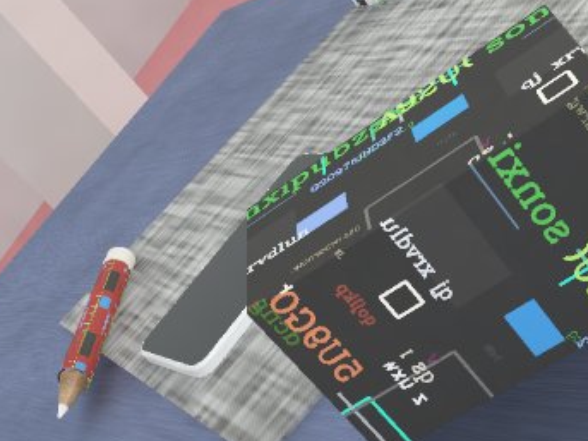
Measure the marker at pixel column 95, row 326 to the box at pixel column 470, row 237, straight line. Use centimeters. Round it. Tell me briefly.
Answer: I get 30 centimeters.
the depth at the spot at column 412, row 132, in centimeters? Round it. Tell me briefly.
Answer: It's about 33 centimeters away.
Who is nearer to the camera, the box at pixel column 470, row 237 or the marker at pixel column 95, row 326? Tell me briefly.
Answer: The box is in front.
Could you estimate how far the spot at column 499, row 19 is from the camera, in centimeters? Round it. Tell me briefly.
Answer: Estimated at 55 centimeters.
